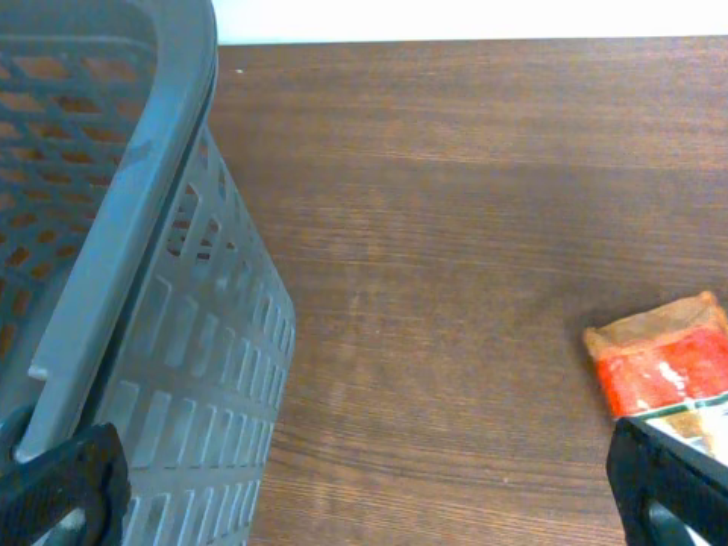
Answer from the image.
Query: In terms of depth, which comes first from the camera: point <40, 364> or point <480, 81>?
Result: point <40, 364>
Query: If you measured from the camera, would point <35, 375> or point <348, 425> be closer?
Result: point <35, 375>
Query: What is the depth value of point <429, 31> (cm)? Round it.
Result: 50 cm
